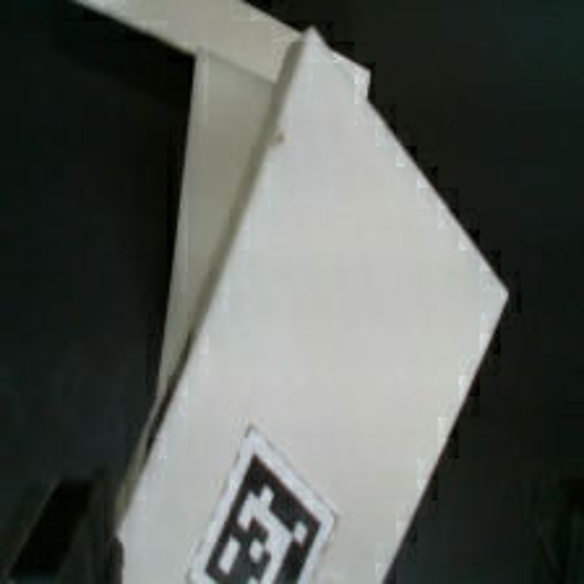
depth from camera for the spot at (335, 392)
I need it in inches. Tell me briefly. In this image, the depth of the spot at (335, 392) is roughly 3.7 inches.
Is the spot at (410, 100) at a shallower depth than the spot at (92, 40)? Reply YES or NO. NO
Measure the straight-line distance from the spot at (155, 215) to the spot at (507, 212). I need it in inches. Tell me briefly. The distance separating the spot at (155, 215) and the spot at (507, 212) is roughly 9.0 inches.
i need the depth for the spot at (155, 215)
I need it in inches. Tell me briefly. The spot at (155, 215) lies at roughly 9.4 inches from the camera.
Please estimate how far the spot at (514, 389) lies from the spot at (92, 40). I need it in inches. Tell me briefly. Measured point to point, the spot at (514, 389) and the spot at (92, 40) are 12.0 inches apart.
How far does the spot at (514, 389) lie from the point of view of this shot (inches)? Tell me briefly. The spot at (514, 389) appears at a camera distance of 11.9 inches.
